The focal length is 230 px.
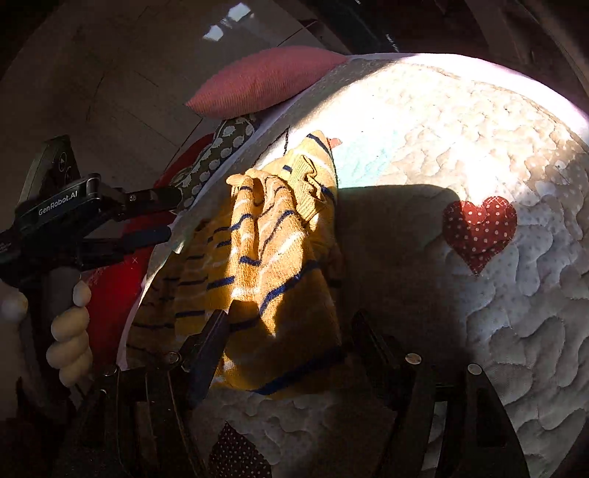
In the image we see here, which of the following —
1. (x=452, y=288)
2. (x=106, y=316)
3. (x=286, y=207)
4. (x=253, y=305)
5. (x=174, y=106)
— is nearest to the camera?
(x=452, y=288)

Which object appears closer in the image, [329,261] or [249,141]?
[329,261]

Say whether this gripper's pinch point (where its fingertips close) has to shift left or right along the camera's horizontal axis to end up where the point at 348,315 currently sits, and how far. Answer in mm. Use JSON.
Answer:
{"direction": "right", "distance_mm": 32}

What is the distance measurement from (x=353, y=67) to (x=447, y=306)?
1.580 feet

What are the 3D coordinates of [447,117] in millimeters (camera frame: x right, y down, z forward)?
(134, -116, 134)

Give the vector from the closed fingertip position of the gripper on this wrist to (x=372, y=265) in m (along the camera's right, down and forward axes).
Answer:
(0.048, -0.029, 0.002)

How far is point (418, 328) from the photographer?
0.094 meters

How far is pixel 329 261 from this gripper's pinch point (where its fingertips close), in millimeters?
38

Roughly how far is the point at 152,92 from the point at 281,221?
241.2 cm

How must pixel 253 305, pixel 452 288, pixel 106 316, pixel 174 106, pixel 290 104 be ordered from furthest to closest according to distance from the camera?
pixel 174 106, pixel 106 316, pixel 290 104, pixel 253 305, pixel 452 288

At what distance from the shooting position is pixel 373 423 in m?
0.079

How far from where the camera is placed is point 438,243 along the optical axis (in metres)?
0.106

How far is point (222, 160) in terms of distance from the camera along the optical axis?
642 mm

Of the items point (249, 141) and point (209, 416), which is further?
point (249, 141)

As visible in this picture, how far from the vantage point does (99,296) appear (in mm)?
619

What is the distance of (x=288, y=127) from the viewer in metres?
0.367

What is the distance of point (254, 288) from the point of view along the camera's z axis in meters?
0.139

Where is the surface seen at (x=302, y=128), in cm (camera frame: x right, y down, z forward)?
(1.7, -19.8, 32.0)

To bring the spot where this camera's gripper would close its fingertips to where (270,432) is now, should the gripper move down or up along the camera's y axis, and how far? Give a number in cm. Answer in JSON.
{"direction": "down", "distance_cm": 7.3}

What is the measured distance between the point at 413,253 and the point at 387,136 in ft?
0.416

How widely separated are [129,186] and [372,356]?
2499mm

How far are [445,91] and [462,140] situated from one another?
0.092 metres

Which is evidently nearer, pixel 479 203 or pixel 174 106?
pixel 479 203

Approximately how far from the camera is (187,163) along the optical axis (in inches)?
39.63

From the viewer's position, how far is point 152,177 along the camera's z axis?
2066 mm

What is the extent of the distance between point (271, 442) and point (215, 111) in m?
0.599

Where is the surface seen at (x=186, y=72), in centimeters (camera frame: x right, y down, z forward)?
(-94.6, -163.0, 138.2)
